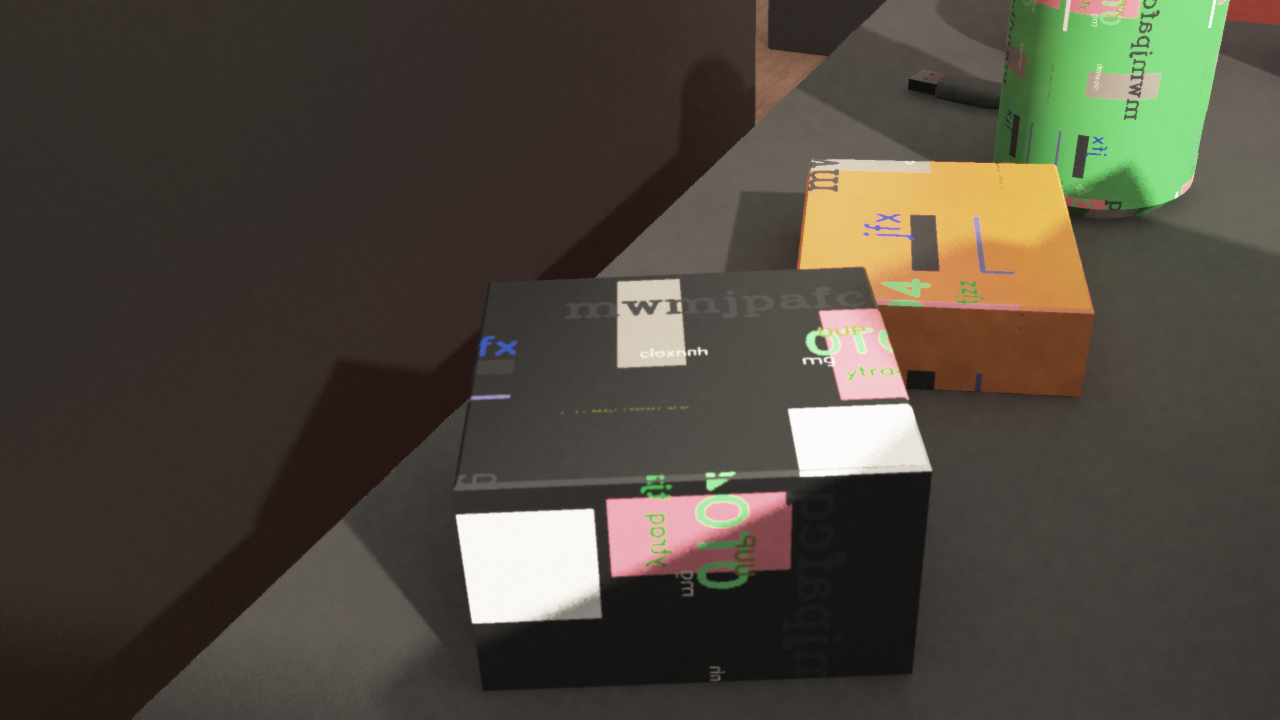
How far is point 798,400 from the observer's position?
24.7cm

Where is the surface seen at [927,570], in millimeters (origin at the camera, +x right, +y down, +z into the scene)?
(62, 45, 281)

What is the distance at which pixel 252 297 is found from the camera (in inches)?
14.90

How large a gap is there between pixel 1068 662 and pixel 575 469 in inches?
4.20

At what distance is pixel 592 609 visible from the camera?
0.805ft

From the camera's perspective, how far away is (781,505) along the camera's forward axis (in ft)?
0.763

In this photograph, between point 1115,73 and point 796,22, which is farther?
point 796,22

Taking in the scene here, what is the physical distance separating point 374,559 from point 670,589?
8.1 centimetres

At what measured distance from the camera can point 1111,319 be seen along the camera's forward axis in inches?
14.33

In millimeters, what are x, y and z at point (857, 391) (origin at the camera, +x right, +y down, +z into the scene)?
(41, 6, 249)

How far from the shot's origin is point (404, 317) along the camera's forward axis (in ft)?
1.476

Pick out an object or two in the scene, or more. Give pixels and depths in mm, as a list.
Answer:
- plug (958, 88): 495 mm

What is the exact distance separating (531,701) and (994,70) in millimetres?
366

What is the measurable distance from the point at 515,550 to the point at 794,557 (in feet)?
0.166

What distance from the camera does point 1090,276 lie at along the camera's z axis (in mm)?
385

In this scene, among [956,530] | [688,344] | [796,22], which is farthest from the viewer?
[796,22]

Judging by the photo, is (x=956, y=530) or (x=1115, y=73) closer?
(x=956, y=530)

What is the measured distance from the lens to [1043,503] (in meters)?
0.299
